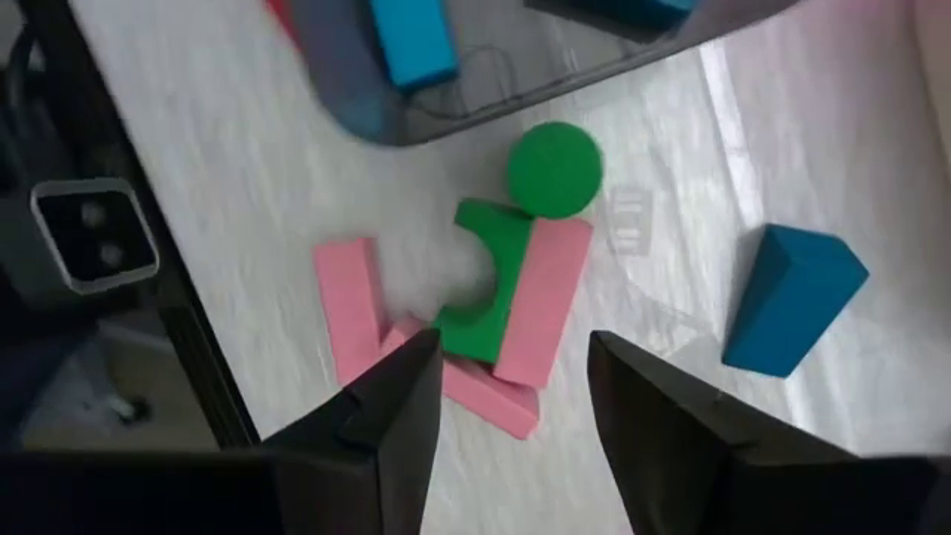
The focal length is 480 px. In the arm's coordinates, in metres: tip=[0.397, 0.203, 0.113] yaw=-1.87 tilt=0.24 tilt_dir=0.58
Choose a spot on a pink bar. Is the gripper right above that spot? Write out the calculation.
Pink bar: at (543, 300)
Where the gripper would land: (542, 267)
Offset right in the image ≈ 0.000 m
Offset up in the image ≈ -0.015 m
Image right, in the arm's axes = (cos(yaw), sin(yaw)) = (cos(-1.87), sin(-1.87)) = (-0.295, -0.956)
Image up, in the arm's axes = (-sin(yaw), cos(yaw)) = (0.956, -0.295)
Move = offset right × image right + offset up × image up = 0.000 × (-0.295, -0.956) + (-0.015) × (0.956, -0.295) = (-0.014, 0.004) m
New position = tip + move = (0.397, 0.203) + (-0.014, 0.004) = (0.383, 0.207) m
Length of the move = √((-0.014)² + 0.004²) = 0.015 m
Lined up (within 0.02 m)? 0.015 < 0.02, so yes
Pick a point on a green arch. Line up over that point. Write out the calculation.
Green arch: at (514, 265)
Where the gripper would land: (542, 267)
Offset right in the image ≈ -0.011 m
Offset up in the image ≈ 0.002 m
Image right, in the arm's axes = (cos(yaw), sin(yaw)) = (cos(-1.87), sin(-1.87)) = (-0.295, -0.956)
Image up, in the arm's axes = (-sin(yaw), cos(yaw)) = (0.956, -0.295)
Move = offset right × image right + offset up × image up = -0.011 × (-0.295, -0.956) + 0.002 × (0.956, -0.295) = (0.005, 0.010) m
New position = tip + move = (0.397, 0.203) + (0.005, 0.010) = (0.402, 0.213) m
Length of the move = √(0.005² + 0.010²) = 0.011 m
Lined up to begin with (within 0.02 m)? 0.011 < 0.02, so yes
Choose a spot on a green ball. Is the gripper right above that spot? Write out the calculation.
Green ball: at (554, 165)
Where the gripper would land: (542, 267)
Offset right in the image ≈ 0.005 m
Offset up in the image ≈ 0.041 m
Image right, in the arm's axes = (cos(yaw), sin(yaw)) = (cos(-1.87), sin(-1.87)) = (-0.295, -0.956)
Image up, in the arm's axes = (-sin(yaw), cos(yaw)) = (0.956, -0.295)
Move = offset right × image right + offset up × image up = 0.005 × (-0.295, -0.956) + 0.041 × (0.956, -0.295) = (0.038, -0.017) m
New position = tip + move = (0.397, 0.203) + (0.038, -0.017) = (0.435, 0.186) m
Length of the move = √(0.038² + (-0.017)²) = 0.042 m
Lined up (within 0.02 m)? 0.042 ≥ 0.02, so no
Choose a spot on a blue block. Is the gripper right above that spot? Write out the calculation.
Blue block: at (791, 293)
Where the gripper would land: (542, 267)
Offset right in the image ≈ 0.098 m
Offset up in the image ≈ -0.008 m
Image right, in the arm's axes = (cos(yaw), sin(yaw)) = (cos(-1.87), sin(-1.87)) = (-0.295, -0.956)
Image up, in the arm's axes = (-sin(yaw), cos(yaw)) = (0.956, -0.295)
Move = offset right × image right + offset up × image up = 0.098 × (-0.295, -0.956) + (-0.008) × (0.956, -0.295) = (-0.037, -0.091) m
New position = tip + move = (0.397, 0.203) + (-0.037, -0.091) = (0.360, 0.112) m
Length of the move = √((-0.037)² + (-0.091)²) = 0.098 m
Lined up (within 0.02 m)? 0.098 ≥ 0.02, so no
